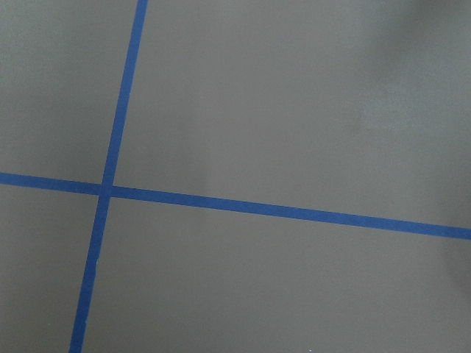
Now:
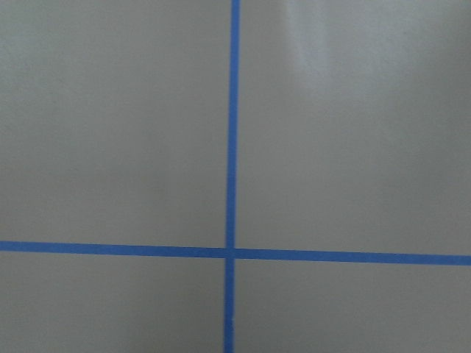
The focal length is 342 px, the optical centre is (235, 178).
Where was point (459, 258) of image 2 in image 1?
[366, 219]
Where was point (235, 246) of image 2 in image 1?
[113, 184]
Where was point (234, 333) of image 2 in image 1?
[99, 279]
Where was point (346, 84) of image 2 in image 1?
[265, 22]
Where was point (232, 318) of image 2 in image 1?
[100, 263]
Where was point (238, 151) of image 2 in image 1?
[133, 81]
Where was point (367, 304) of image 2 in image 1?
[255, 261]
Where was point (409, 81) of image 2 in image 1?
[335, 26]
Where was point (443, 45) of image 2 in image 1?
out of view
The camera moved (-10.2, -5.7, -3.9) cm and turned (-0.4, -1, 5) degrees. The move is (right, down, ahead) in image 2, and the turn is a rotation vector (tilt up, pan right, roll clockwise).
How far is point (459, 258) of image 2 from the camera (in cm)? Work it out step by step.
In image 1: (366, 219)
Lens distortion: small
With the camera's turn undone = (366, 219) rotated by (0.4, 1, -5) degrees = (376, 205)
Parallax in x = 376 - 459 = -83 px
Pixels from centre = 376 - 235 = 141 px
Depth = (focal length * move right - pixels from centre * move ahead) / parallax = (342 * (-10.2) - 141 * (-3.9)) / (-83) = (-3488.4 - (-549.9)) / (-83) = -2938.5 / (-83) = 35.4 cm
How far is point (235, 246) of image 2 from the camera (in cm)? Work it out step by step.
In image 1: (113, 184)
Lens distortion: small
With the camera's turn undone = (113, 184) rotated by (0.4, 1, -5) degrees = (121, 192)
Parallax in x = 121 - 235 = -114 px
Pixels from centre = 121 - 235 = -114 px
Depth = (focal length * move right - pixels from centre * move ahead) / parallax = (342 * (-10.2) - (-114) * (-3.9)) / (-114) = (-3488.4 - 444.6) / (-114) = -3933 / (-114) = 34.5 cm
